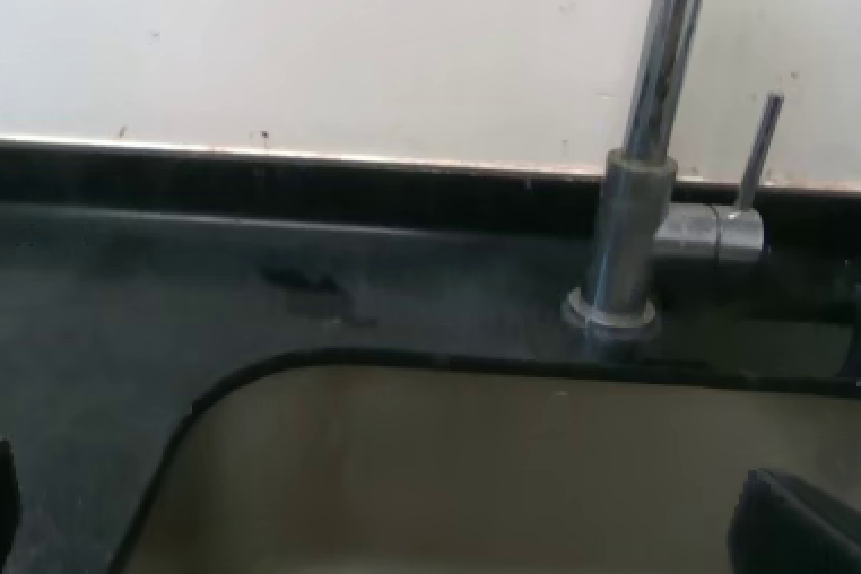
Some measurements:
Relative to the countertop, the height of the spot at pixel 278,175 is four centimetres.
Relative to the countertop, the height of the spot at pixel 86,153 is four centimetres.
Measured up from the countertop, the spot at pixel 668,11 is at seventeen centimetres.
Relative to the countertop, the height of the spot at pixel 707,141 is seven centimetres.
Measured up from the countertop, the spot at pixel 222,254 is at zero centimetres.
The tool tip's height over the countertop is seventeen centimetres.
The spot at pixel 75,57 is eleven centimetres above the countertop.
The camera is twenty-four centimetres above the countertop.
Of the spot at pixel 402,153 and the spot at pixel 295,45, the spot at pixel 402,153 is lower.
